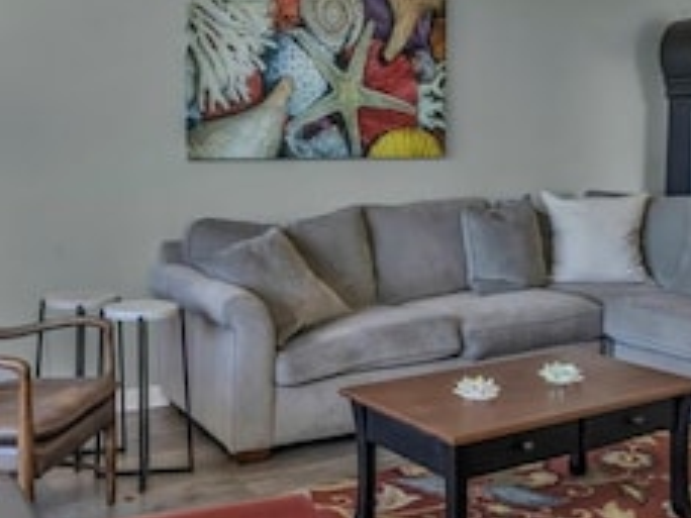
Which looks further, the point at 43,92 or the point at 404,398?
the point at 43,92

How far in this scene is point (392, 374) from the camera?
381cm

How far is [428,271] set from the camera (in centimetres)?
453

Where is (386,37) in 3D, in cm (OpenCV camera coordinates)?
(21, -117, 480)

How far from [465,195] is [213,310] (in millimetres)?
2136

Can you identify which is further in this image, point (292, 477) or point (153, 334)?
point (153, 334)

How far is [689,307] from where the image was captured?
4.12m

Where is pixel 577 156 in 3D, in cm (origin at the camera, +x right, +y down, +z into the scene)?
(143, -65, 573)

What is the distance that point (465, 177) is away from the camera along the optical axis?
5.23m

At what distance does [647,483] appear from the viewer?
3.29 m

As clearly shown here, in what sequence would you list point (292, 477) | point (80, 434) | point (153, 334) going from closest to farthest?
point (80, 434) → point (292, 477) → point (153, 334)

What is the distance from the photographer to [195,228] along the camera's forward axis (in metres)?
4.05

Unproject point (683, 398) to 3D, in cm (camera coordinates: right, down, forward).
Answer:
(104, 42, 293)

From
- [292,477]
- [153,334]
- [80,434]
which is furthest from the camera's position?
[153,334]

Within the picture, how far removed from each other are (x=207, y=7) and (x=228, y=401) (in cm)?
188

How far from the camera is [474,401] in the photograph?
2.79m

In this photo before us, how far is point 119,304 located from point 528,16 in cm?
315

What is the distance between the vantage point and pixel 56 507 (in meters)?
3.10

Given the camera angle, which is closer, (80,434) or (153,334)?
(80,434)

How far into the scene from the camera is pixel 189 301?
12.1 feet

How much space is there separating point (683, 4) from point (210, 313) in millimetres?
4222

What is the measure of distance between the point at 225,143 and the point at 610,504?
7.65ft

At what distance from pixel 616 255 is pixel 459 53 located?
55.2 inches
